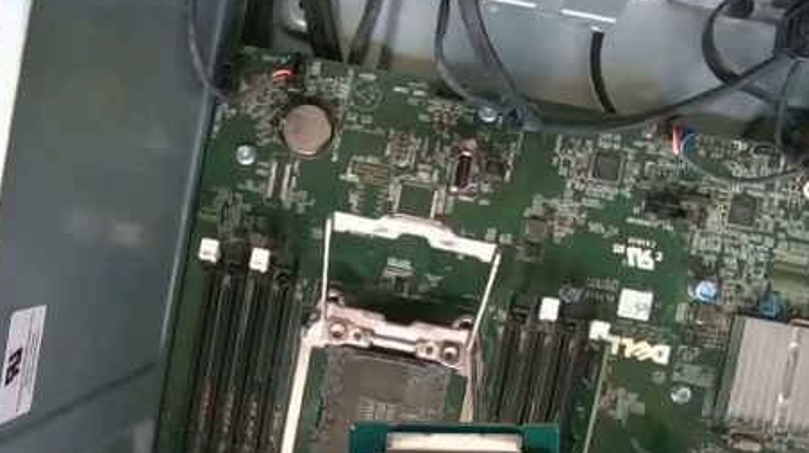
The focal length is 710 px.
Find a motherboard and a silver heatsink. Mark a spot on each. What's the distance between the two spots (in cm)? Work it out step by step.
Motherboard: at (409, 257), depth ~ 29.4 cm
Silver heatsink: at (786, 371), depth ~ 28.3 cm
Difference in the image plane ~ 15.9 cm
Depth difference = 29.4 - 28.3 = 1.1 cm
Straight-line distance = sqrt(difference in the image plane**2 + depth difference**2) = sqrt(15.9**2 + 1.1**2) = 15.9 cm
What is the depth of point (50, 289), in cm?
19.6
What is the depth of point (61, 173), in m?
0.19
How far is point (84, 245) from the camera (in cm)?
21.0
